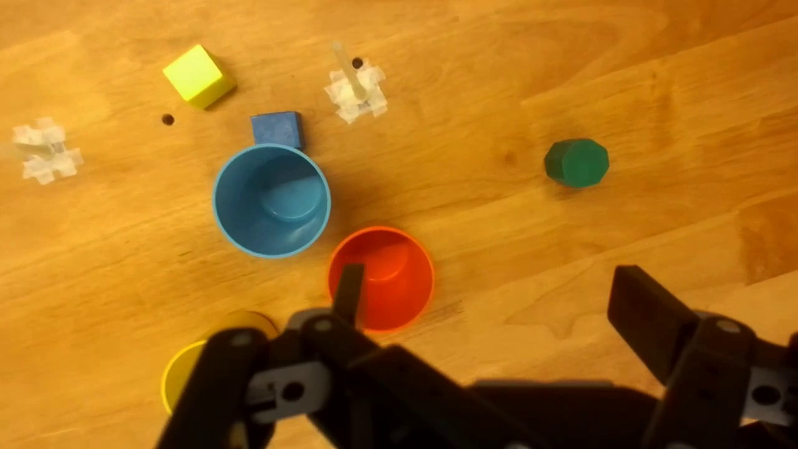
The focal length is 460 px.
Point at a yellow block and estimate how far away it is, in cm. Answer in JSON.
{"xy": [201, 82], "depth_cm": 33.9}
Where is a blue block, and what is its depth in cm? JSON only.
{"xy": [278, 125], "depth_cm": 34.8}
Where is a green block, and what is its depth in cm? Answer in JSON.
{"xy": [577, 158], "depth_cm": 36.2}
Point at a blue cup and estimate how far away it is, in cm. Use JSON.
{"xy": [272, 201], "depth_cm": 38.6}
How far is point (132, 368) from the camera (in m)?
0.405
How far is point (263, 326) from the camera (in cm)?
38.5
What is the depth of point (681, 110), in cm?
40.0
